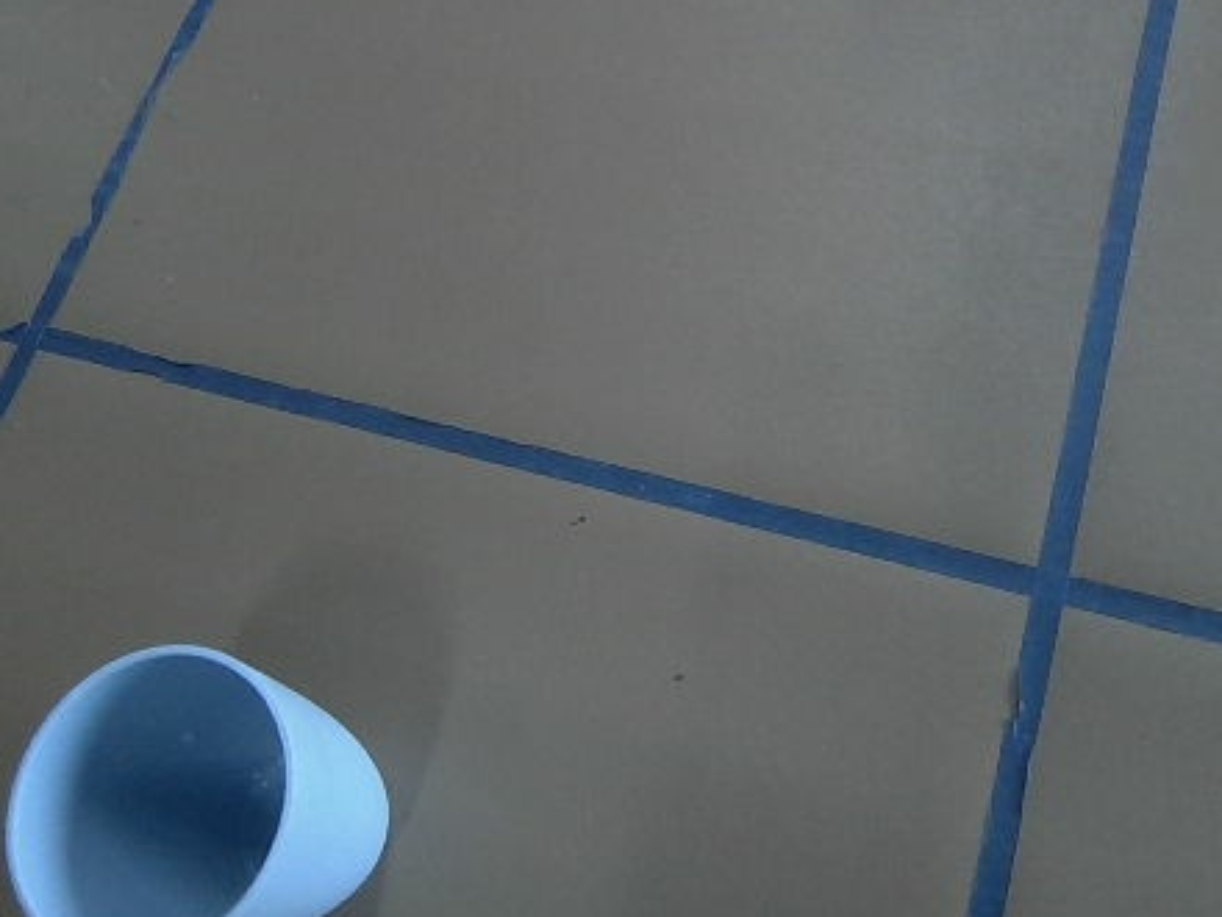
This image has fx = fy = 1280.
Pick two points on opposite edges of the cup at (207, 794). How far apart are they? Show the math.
Actual size ≈ 10.0 cm
Opposite edges: (6, 852), (364, 750)
Apparent size = sqrt((364 - 6)^2 + (852 - 750)^2) = 372 px
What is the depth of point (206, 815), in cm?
41.6
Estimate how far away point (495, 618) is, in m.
0.439
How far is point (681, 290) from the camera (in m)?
0.478
